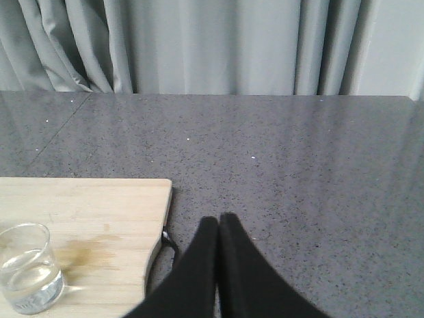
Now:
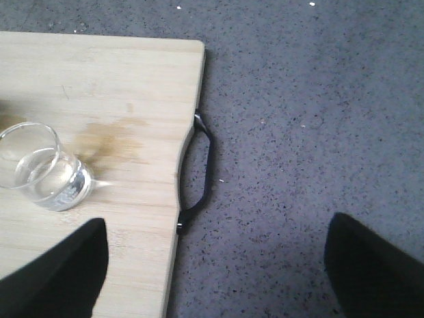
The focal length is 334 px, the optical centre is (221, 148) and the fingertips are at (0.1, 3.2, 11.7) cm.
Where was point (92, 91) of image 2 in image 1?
[75, 216]
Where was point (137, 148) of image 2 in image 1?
[109, 257]
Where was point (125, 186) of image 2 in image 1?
[96, 289]
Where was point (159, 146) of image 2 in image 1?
[130, 254]
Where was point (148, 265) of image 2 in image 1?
out of view
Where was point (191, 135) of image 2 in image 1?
[158, 247]
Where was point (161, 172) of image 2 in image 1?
[131, 276]
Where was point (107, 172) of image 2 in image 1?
[80, 279]
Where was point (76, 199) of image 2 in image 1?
[49, 302]
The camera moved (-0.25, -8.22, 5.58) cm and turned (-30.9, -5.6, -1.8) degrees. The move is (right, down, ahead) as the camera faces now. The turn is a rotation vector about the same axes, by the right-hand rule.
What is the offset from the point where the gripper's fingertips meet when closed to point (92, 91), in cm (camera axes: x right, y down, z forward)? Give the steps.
Match in image 1: (75, 216)
Lens distortion: small
Without the rotation = (75, 216) rotated by (30.9, 5.6, 1.8) degrees = (109, 27)
Shift in y = 27 - 91 = -64 px
Pixels from centre = 27 - 148 = -121 px
Depth = (focal length · move down - pixels from centre · move ahead) / shift = (334 · (-8.22) - (-121) · 5.58) / (-64) = (-2745.48 - (-675.18)) / (-64) = -2070.3 / (-64) = 32.3 cm
Right of the camera ≈ -12.3 cm
Down from the camera ≈ -5.5 cm
From the fingertips = (right, down, depth) - fingertips = (-12.3, -5.5, 32.3) - (0.1, 3.2, 11.7) = (-12.4, -8.7, 20.6) cm
Would closing now pinch that exact spot? no
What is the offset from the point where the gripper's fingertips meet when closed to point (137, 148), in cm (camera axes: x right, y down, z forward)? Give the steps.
Match in image 1: (109, 257)
Lens distortion: small
Without the rotation = (109, 257) rotated by (30.9, 5.6, 1.8) degrees = (147, 69)
Shift in y = 69 - 148 = -79 px
Pixels from centre = 69 - 148 = -79 px
Depth = (focal length · move down - pixels from centre · move ahead) / shift = (334 · (-8.22) - (-79) · 5.58) / (-79) = (-2745.48 - (-440.82)) / (-79) = -2304.66 / (-79) = 29.2 cm
Right of the camera = (x - centre x) · depth / focal length = (137 - 221) · 29.2 / 334 = -7.3 cm
Down from the camera = (y - centre y) · depth / focal length = (148 - 148) · 29.2 / 334 = 0.0 cm
From the fingertips = (right, down, depth) - fingertips = (-7.3, 0.0, 29.2) - (0.1, 3.2, 11.7) = (-7.4, -3.2, 17.5) cm
Would closing now pinch that exact spot? no
